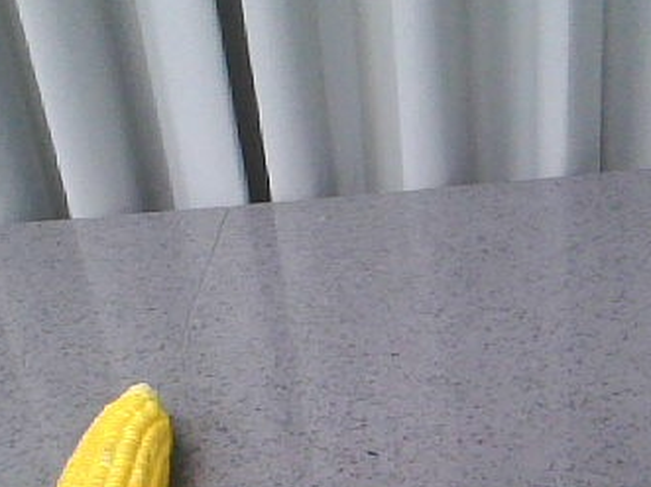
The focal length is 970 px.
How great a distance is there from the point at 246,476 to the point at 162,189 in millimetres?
427

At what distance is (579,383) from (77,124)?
0.482 metres

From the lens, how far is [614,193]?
75.7cm

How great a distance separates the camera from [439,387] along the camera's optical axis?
0.532 metres

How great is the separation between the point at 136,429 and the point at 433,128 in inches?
17.00

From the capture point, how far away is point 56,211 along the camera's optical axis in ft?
2.857

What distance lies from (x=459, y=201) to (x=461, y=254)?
98 millimetres

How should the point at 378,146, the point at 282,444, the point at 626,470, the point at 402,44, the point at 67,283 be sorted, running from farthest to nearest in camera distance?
the point at 378,146, the point at 402,44, the point at 67,283, the point at 282,444, the point at 626,470

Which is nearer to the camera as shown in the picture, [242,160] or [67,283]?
[67,283]

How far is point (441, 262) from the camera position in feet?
2.225

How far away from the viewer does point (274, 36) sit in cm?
77.7

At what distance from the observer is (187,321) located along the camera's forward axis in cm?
64.1

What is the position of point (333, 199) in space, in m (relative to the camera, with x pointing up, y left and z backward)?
(0.037, -0.007, -0.813)

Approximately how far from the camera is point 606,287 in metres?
0.617

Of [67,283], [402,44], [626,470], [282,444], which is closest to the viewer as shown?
[626,470]

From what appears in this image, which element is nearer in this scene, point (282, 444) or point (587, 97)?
point (282, 444)

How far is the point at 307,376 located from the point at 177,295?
15.5 centimetres

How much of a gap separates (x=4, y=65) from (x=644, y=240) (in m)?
0.523

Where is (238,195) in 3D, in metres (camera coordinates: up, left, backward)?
(0.041, 0.074, -0.833)

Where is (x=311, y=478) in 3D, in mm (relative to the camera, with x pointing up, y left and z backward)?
(-116, 7, -472)

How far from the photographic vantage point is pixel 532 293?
620 mm

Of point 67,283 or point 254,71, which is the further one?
point 254,71

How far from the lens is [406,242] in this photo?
2.351 feet
